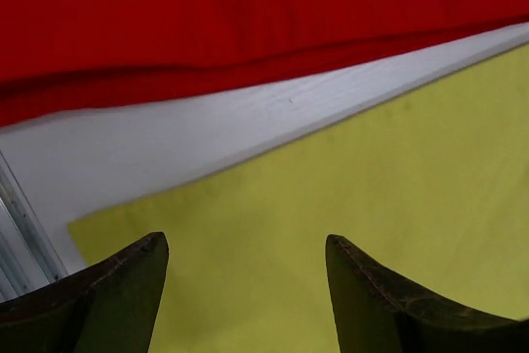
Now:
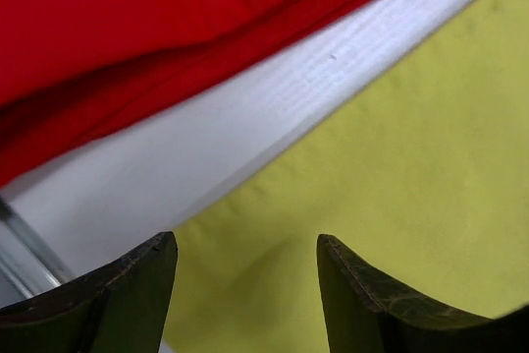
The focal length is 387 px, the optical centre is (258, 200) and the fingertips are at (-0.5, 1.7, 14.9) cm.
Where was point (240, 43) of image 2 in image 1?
[226, 74]
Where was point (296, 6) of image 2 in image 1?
[275, 60]
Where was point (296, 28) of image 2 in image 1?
[270, 74]
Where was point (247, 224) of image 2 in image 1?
[196, 215]
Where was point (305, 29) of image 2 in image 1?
[276, 76]
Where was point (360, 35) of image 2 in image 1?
[314, 91]
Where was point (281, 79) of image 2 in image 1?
[247, 106]
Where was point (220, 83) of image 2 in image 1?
[199, 96]
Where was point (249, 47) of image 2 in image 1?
[231, 78]
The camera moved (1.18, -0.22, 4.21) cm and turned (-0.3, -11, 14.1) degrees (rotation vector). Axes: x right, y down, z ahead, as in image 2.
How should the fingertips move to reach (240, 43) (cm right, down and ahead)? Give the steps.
In image 1: (226, 74)
Lens distortion: small
Corrected for the turn = (226, 74) rotated by (0.3, 11, -14.1) degrees = (270, 75)
Parallax in y = 75 - 43 = 32 px
Pixels from centre = 75 - 200 = -125 px
Depth = (focal length * move down - pixels from centre * move ahead) / parallax = (387 * (-0.22) - (-125) * 4.21) / 32 = (-85.14 - (-526.25)) / 32 = 441.11 / 32 = 13.8 cm
Right of the camera = (x - centre x) * depth / focal length = (240 - 258) * 13.8 / 387 = -0.6 cm
Down from the camera = (y - centre y) * depth / focal length = (43 - 200) * 13.8 / 387 = -5.6 cm
From the fingertips = (right, down, depth) - fingertips = (-0.6, -5.6, 13.8) - (-0.5, 1.7, 14.9) = (-0.1, -7.3, -1.1) cm
Would the fingertips close on that exact spot? no
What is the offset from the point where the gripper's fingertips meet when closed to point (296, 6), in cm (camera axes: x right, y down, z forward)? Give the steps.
In image 1: (275, 60)
Lens distortion: small
Corrected for the turn = (275, 60) rotated by (0.3, 11, -14.1) degrees = (314, 46)
Parallax in y = 46 - 6 = 40 px
Pixels from centre = 46 - 200 = -154 px
Depth = (focal length * move down - pixels from centre * move ahead) / parallax = (387 * (-0.22) - (-154) * 4.21) / 40 = (-85.14 - (-648.34)) / 40 = 563.2 / 40 = 14.1 cm
Right of the camera = (x - centre x) * depth / focal length = (296 - 258) * 14.1 / 387 = 1.4 cm
Down from the camera = (y - centre y) * depth / focal length = (6 - 200) * 14.1 / 387 = -7.1 cm
From the fingertips = (right, down, depth) - fingertips = (1.4, -7.1, 14.1) - (-0.5, 1.7, 14.9) = (1.9, -8.8, -0.8) cm
Would the fingertips close on that exact spot? no
